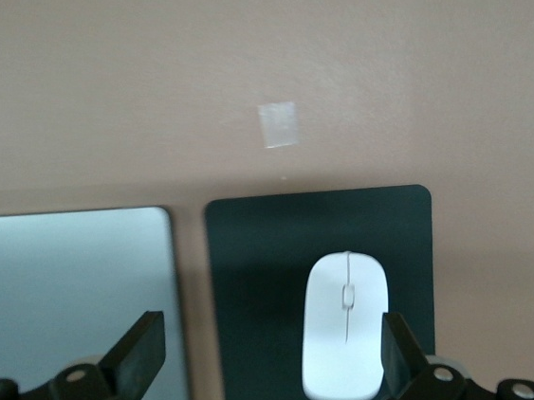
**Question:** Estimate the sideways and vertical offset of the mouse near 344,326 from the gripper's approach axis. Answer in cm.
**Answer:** 4.4 centimeters to the right and 4.9 centimeters down.

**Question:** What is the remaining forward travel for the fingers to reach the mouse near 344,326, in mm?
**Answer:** 94 millimeters.

